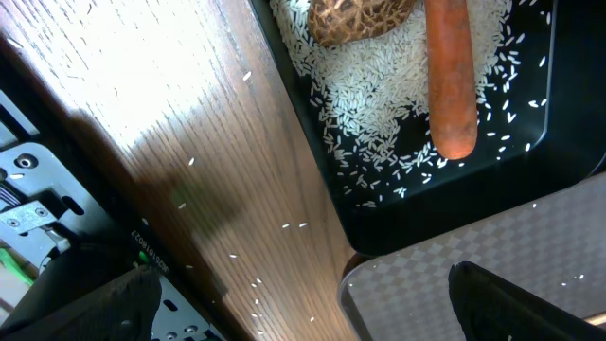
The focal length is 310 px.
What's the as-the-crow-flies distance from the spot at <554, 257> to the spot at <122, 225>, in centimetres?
41 centimetres.
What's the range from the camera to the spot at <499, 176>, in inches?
10 inches.
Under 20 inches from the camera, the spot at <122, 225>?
Yes.
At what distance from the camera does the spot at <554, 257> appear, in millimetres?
321 millimetres.
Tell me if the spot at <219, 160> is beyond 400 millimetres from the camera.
No.
